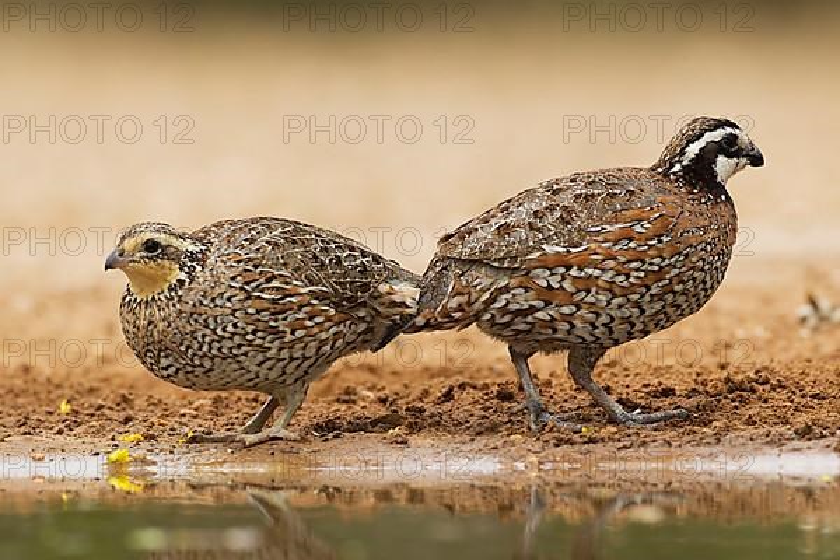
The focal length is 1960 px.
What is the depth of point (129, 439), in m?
12.117
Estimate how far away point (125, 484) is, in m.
11.008
